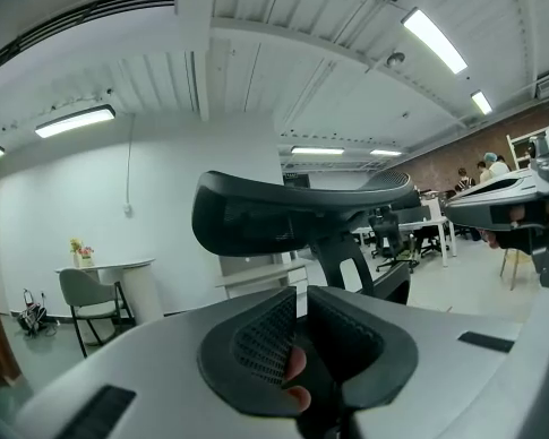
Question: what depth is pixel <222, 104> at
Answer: 6.8 feet

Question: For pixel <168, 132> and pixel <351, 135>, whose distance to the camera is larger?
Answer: Pixel <351, 135>

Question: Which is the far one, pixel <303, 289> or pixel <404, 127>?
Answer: Pixel <404, 127>

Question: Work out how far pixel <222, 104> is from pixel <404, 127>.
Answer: 13.0 feet

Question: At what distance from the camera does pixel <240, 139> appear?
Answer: 7.3 feet

